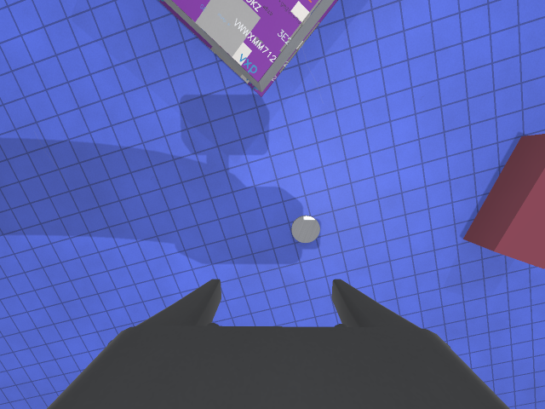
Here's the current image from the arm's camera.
(1) In end-effector terms, how much left/right and up/down until the tool tip points at the block? Roughly is fine.
Solution: 15 centimetres to the right and 4 centimetres up.
(2) In end-effector terms, how much left/right and up/down until the tool tip points at the coin? Roughly is fine.
Solution: 2 centimetres to the right and 2 centimetres up.
(3) In end-effector terms, how much left/right and up/down until the tool tip points at point (33, 63)? Roughly is fine.
Solution: 16 centimetres to the left and 13 centimetres up.
(4) In end-effector terms, how much left/right and up/down until the tool tip points at point (188, 220)? Roughly is fine.
Solution: 7 centimetres to the left and 2 centimetres up.
